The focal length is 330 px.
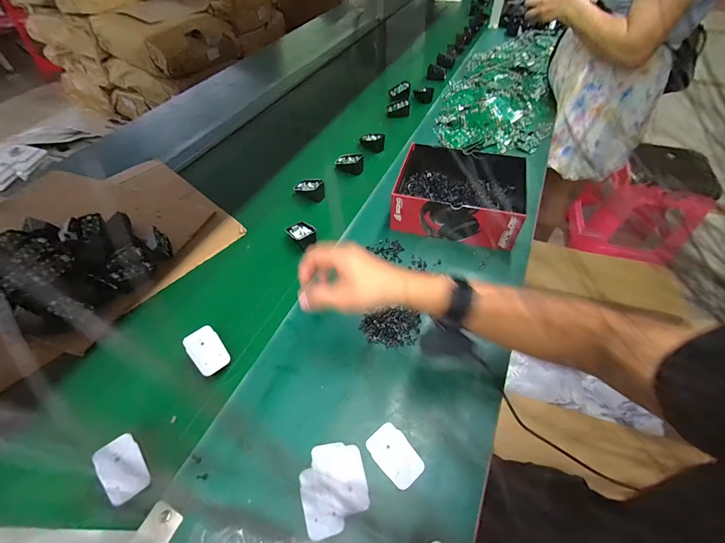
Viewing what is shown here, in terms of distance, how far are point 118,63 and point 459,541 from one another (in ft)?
8.101

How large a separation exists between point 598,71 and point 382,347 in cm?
96.9

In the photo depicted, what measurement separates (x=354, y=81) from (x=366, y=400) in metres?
1.821

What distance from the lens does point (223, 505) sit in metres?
0.378

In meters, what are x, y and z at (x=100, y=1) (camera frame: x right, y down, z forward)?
(-1.320, -1.362, 1.646)

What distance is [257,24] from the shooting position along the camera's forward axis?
86.70 inches

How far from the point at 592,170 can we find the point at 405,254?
2.993 ft

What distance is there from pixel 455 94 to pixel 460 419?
0.973 meters

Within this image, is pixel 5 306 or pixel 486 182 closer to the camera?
pixel 5 306

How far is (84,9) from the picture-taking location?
1.646 meters

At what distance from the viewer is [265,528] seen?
36.3 centimetres

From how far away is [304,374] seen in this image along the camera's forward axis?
47.6 cm

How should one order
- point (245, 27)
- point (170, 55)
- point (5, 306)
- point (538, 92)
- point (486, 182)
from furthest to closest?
point (245, 27)
point (170, 55)
point (538, 92)
point (486, 182)
point (5, 306)

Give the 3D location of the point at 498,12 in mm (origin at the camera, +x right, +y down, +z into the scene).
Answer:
(654, -1249, 1576)

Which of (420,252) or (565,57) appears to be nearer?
(420,252)

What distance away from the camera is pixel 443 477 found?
15.44 inches

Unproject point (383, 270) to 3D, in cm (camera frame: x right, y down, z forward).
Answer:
(2.6, -0.1, 40.6)

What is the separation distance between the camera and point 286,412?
0.443 m

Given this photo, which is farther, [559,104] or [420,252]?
[559,104]

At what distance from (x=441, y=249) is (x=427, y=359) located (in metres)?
0.234

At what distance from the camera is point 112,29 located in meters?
1.707

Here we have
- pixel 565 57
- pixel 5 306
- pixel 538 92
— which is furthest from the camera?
pixel 538 92

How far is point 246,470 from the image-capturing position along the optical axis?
40.2cm
